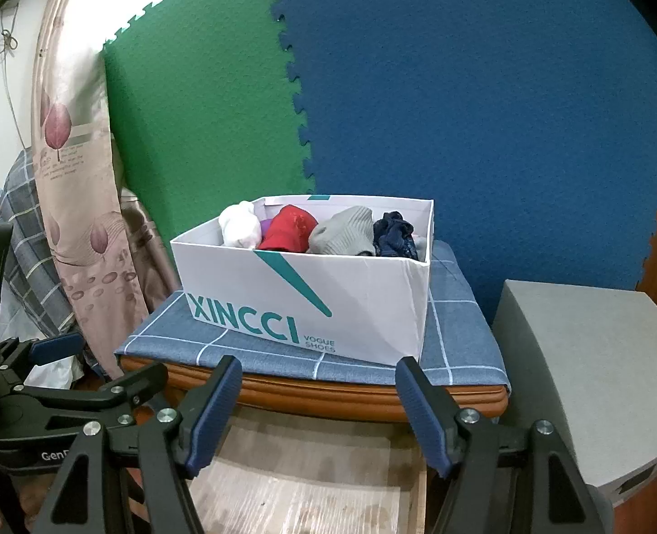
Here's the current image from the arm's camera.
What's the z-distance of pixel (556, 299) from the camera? 14.5 inches
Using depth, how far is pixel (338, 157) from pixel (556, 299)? 20.2 inches
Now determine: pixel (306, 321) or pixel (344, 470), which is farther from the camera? pixel (344, 470)
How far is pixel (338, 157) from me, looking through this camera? 22.0 inches
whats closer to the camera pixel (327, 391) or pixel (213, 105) pixel (327, 391)
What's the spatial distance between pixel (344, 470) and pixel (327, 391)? 8.8 inches
